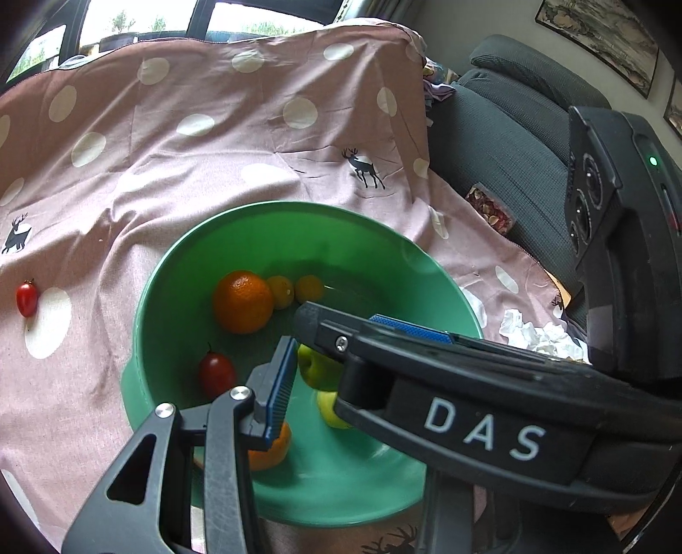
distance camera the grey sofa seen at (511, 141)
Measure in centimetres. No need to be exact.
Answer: 51 centimetres.
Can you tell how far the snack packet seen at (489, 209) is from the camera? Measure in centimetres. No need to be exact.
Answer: 48 centimetres.
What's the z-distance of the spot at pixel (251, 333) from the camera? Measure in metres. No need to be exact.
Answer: 0.18 metres.
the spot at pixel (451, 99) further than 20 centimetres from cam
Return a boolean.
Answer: True
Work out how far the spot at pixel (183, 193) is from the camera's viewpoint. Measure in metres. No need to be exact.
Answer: 0.26 metres.
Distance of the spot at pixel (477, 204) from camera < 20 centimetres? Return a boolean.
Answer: False
